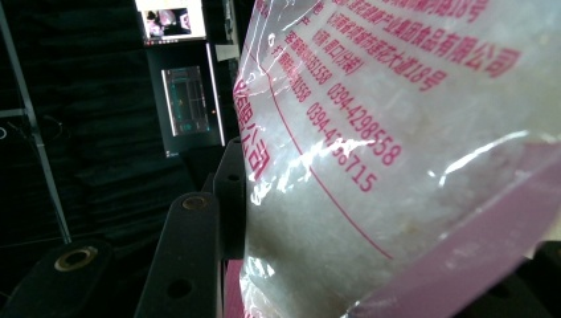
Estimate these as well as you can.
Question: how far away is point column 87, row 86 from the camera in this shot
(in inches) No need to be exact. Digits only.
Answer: 93

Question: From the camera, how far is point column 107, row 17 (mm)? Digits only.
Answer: 2248

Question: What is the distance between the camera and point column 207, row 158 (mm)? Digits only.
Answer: 2023

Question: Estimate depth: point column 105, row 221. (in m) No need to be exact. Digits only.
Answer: 2.65

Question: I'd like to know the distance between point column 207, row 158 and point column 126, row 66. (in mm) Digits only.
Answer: 1110

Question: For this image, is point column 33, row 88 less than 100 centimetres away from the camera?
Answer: nope

